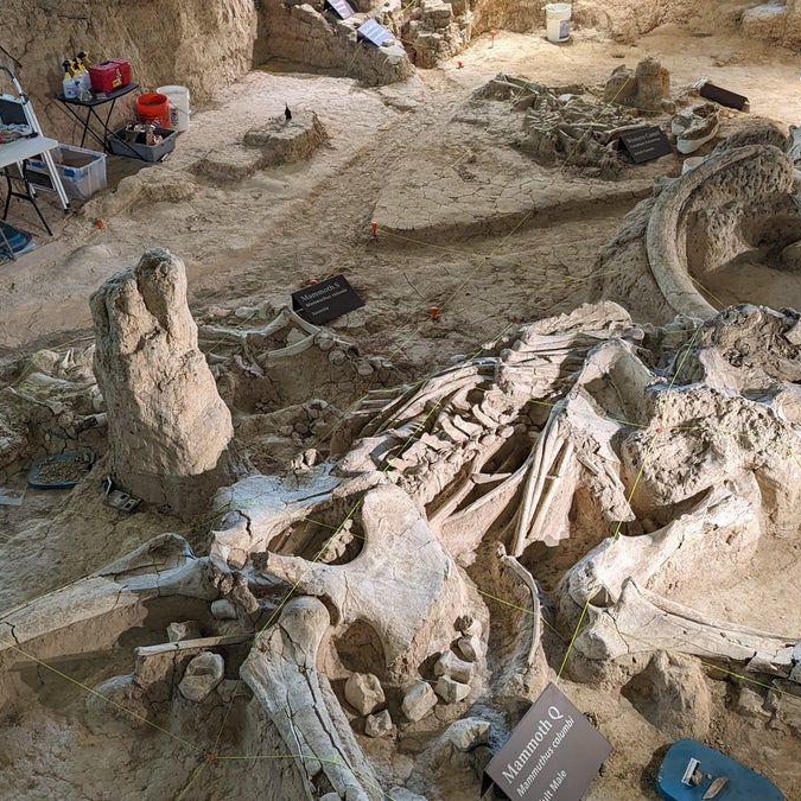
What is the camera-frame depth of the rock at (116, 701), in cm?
329.1
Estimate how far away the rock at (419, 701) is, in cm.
321.5
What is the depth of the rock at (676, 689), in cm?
339.6
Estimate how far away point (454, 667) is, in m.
3.330
